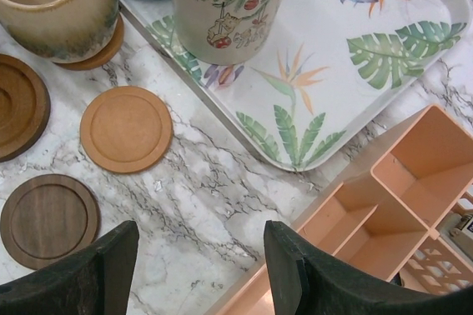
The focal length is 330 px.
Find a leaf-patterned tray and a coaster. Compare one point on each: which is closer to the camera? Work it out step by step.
Leaf-patterned tray: at (346, 47), depth ≈ 35.6 cm
Coaster: at (126, 122), depth ≈ 32.2 cm
Depths: 32.2 < 35.6
Closer: coaster
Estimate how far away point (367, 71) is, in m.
0.353
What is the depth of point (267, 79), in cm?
34.2
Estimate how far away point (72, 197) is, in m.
0.307
